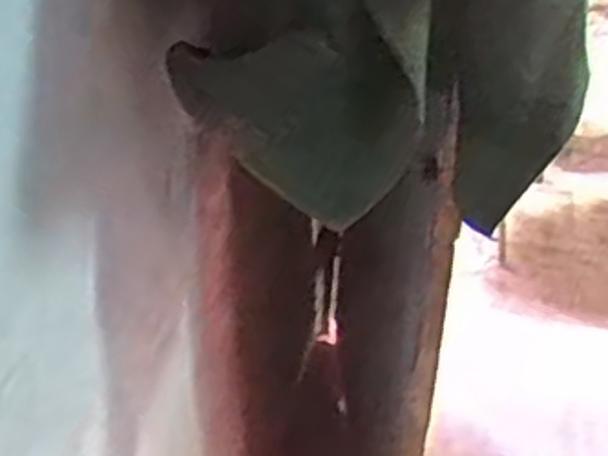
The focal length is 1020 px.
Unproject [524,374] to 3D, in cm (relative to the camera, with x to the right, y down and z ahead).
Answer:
(47.9, 31.8, 221.9)

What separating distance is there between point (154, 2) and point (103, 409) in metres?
0.427

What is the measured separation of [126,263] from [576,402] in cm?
118.2

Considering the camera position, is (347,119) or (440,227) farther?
(440,227)

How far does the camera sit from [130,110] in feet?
4.003

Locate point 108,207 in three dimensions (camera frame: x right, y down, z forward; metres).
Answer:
(-0.249, -0.027, 1.316)

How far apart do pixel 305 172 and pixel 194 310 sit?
451mm

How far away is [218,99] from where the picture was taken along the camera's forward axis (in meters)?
1.010

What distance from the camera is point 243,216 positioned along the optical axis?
4.584 ft

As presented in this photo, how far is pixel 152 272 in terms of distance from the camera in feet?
4.556

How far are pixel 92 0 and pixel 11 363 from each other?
1.408 ft

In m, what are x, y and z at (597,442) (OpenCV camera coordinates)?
(0.599, 0.437, 2.086)

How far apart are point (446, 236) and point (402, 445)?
42.7 centimetres

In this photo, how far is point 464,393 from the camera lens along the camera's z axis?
2167 mm

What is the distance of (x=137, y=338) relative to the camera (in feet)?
4.663

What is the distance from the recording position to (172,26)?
1105 mm

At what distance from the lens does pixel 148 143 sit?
1.267 meters

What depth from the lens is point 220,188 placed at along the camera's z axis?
4.427 feet

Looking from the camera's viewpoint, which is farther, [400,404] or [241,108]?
[400,404]

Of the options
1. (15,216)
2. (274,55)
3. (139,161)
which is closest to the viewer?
(15,216)

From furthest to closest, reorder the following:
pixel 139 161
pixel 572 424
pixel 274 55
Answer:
pixel 572 424, pixel 139 161, pixel 274 55

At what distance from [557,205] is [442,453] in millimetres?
882
